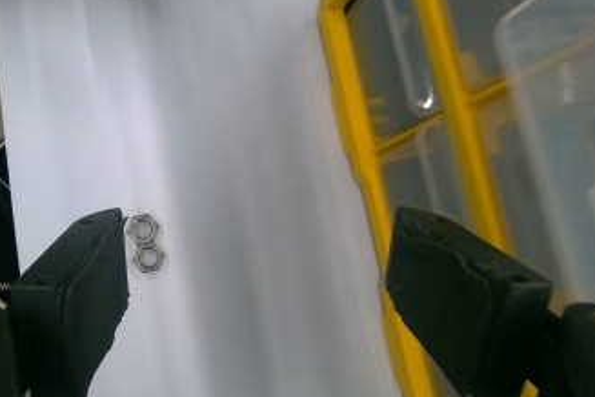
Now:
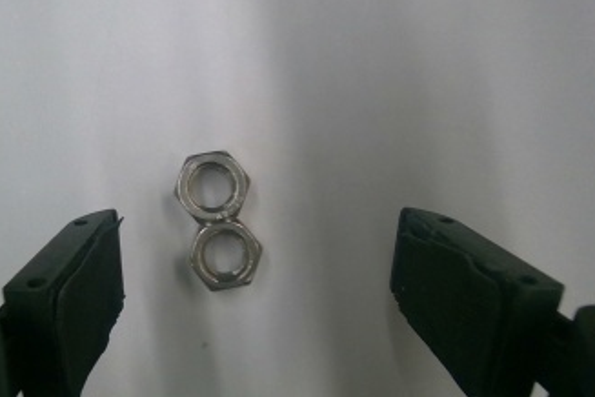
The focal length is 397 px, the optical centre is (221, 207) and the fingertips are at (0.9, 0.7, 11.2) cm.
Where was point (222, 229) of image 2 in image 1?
[147, 247]
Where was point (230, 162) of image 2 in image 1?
[150, 219]
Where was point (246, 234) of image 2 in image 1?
[157, 248]
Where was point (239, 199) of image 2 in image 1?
[154, 234]
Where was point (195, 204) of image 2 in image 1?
[135, 236]
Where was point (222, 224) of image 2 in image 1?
[147, 245]
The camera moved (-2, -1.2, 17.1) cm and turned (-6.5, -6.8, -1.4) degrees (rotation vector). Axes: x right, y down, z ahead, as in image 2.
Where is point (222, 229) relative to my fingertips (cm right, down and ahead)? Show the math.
Same point in image 1: (147, 247)
Lens distortion: small
Corrected for the turn = (147, 247) rotated by (6.5, 6.8, 1.4) degrees = (195, 200)
Disparity in y = 200 - 229 = -29 px
Pixels from centre = 200 - 207 = -7 px
Depth = (focal length * move down - pixels from centre * move ahead) / disparity = (397 * (-1.2) - (-7) * 17.1) / (-29) = (-476.4 - (-119.7)) / (-29) = -356.7 / (-29) = 12.3 cm
Right of the camera = (x - centre x) * depth / focal length = (222 - 221) * 12.3 / 397 = 0.0 cm
Down from the camera = (y - centre y) * depth / focal length = (229 - 207) * 12.3 / 397 = 0.7 cm
Offset = (right, down, depth) - fingertips = (0.0, 0.7, 12.3) - (0.9, 0.7, 11.2) = (-0.9, 0.0, 1.1) cm
Between the fingers? maybe
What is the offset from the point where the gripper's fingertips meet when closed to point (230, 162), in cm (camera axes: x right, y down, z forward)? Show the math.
Same point in image 1: (150, 219)
Lens distortion: small
Corrected for the turn = (150, 219) rotated by (6.5, 6.8, 1.4) degrees = (198, 173)
Disparity in x = 198 - 230 = -32 px
Pixels from centre = 198 - 221 = -23 px
Depth = (focal length * move right - pixels from centre * move ahead) / disparity = (397 * (-2) - (-23) * 17.1) / (-32) = (-794 - (-393.3)) / (-32) = -400.7 / (-32) = 12.5 cm
Right of the camera = (x - centre x) * depth / focal length = (230 - 221) * 12.5 / 397 = 0.3 cm
Down from the camera = (y - centre y) * depth / focal length = (162 - 207) * 12.5 / 397 = -1.4 cm
Offset = (right, down, depth) - fingertips = (0.3, -1.4, 12.5) - (0.9, 0.7, 11.2) = (-0.6, -2.1, 1.3) cm
Between the fingers? no
